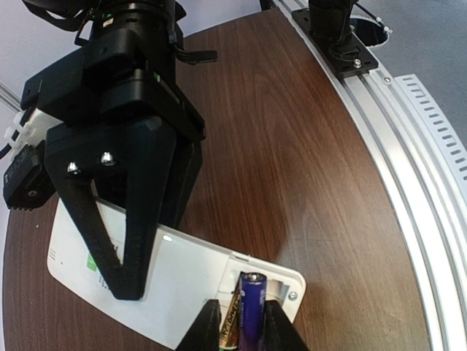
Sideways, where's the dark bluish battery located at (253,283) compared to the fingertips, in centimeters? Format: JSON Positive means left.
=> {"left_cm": -0.4}
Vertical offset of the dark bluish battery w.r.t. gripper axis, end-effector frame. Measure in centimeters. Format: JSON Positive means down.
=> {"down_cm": -2.2}
